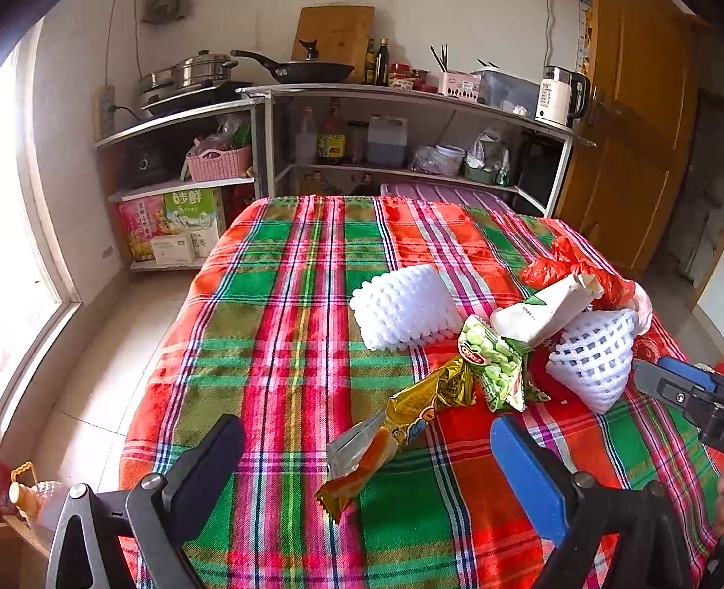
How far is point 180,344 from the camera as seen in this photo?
0.655 ft

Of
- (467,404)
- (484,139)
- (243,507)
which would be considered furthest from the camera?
(484,139)

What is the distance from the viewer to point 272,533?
0.350 ft

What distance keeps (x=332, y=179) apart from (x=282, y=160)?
0.291m

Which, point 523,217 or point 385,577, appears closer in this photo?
point 385,577

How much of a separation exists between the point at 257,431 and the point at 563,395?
214 millimetres

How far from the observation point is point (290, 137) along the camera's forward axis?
106.2 cm

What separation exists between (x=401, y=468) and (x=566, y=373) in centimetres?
13.1

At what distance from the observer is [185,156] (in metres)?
0.925

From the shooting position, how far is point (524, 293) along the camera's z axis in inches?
11.33

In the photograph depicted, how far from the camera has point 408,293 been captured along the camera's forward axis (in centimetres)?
19.9

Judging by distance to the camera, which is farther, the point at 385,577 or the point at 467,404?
the point at 467,404

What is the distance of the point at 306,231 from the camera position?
1.196 ft

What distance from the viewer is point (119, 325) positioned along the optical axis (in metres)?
0.907

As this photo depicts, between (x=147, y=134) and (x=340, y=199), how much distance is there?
1040mm

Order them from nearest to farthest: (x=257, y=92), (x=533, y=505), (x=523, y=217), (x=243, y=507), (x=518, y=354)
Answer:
(x=533, y=505) → (x=243, y=507) → (x=518, y=354) → (x=523, y=217) → (x=257, y=92)

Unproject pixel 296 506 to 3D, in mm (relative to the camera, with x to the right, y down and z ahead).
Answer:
(-34, 103, 121)

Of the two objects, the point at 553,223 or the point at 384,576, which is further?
the point at 553,223

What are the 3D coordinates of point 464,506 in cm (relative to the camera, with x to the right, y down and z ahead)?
(5.3, 10.8, 12.2)

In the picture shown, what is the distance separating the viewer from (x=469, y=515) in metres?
0.117

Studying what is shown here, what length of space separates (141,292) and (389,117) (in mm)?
1264

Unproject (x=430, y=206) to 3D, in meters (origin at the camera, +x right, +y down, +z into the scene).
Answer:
(0.103, -0.137, 0.443)

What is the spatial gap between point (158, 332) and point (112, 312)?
1.132 ft
